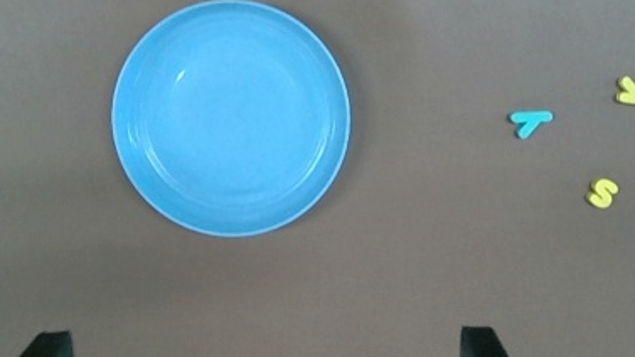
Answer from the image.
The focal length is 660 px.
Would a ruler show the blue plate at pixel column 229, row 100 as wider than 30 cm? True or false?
false
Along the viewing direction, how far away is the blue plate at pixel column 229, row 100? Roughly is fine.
around 0.56 m
